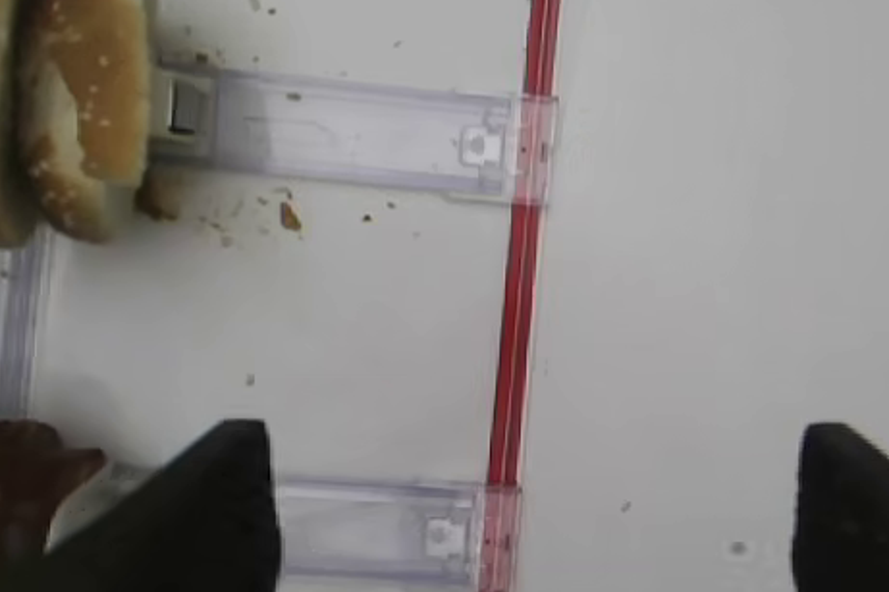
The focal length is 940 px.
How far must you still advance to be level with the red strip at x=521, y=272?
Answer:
~20.0 cm.
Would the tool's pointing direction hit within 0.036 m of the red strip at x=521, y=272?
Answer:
No.
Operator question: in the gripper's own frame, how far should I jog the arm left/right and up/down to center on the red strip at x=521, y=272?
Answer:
0.4 cm to the left, then 5.8 cm down.
